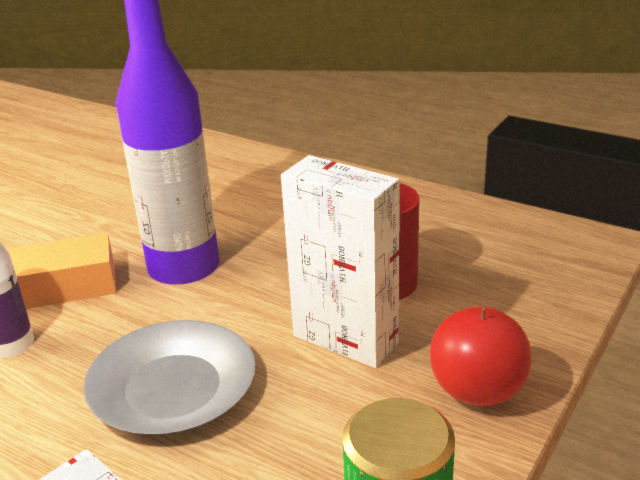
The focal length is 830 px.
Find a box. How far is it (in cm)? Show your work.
Position in the image: (343, 257)
Edge pixels: (288, 261), (398, 261)
Span in pixels = 398 - 288 = 110 px
Physical span ~ 9.5 cm
Distance = focal length * physical span / span in pixels = 830 * 9.5 / 110 = 71.7 cm
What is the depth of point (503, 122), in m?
2.811
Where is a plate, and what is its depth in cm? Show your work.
Position in the image: (169, 377)
Edge pixels: (85, 398), (253, 356)
Span in pixels = sqrt((253 - 85)**2 + (398 - 356)**2) = 173 px
Physical span ~ 14.1 cm
Distance = focal length * physical span / span in pixels = 830 * 14.1 / 173 = 67.6 cm
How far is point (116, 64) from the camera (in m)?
4.098
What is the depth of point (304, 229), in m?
0.689
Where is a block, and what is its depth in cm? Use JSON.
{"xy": [64, 270], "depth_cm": 80.6}
